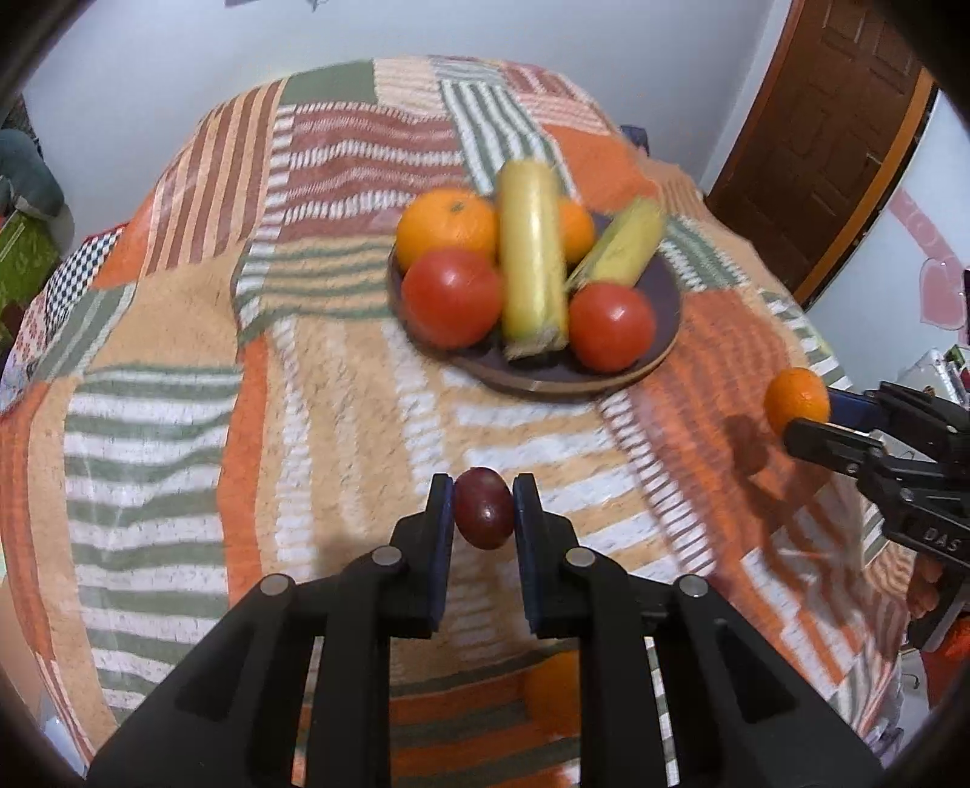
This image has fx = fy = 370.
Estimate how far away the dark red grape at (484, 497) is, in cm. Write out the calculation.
Physical size: about 2.6 cm
Edge pixels: (484, 467), (484, 550)
Size in the image = 550 - 467 = 83 px
Depth = focal length * physical size / size in the image = 370 * 2.6 / 83 = 11.6 cm
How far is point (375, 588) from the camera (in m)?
0.067
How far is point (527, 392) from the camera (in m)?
0.188
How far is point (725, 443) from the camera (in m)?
0.174
